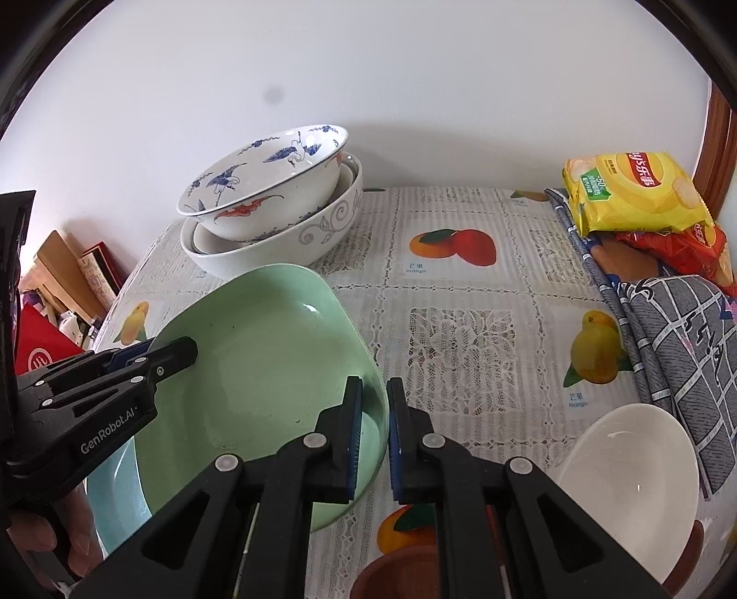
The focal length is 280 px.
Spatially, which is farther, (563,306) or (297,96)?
(297,96)

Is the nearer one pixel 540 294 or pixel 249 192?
pixel 540 294

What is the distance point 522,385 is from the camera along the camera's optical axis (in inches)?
6.77

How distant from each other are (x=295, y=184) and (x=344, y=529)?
237 mm

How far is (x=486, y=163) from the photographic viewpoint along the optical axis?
1.002 feet

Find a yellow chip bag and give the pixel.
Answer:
(636, 194)

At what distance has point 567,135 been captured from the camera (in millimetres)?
247

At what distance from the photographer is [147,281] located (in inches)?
12.36

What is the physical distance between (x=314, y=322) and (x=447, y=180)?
282 millimetres

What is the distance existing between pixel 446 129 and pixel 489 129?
5.4cm

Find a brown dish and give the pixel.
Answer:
(397, 571)

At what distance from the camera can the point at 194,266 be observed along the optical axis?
1.005ft

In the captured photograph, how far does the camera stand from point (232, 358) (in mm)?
161

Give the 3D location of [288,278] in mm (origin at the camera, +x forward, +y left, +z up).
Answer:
(155, 49, 20)

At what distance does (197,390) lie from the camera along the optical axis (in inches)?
6.08

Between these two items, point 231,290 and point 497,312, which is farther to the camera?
point 497,312

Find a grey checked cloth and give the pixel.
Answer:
(681, 340)

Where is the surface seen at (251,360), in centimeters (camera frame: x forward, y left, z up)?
(15.8, 7.4, -2.8)

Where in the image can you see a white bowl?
(630, 478)

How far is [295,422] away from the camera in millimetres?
139

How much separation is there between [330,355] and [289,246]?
0.323 ft
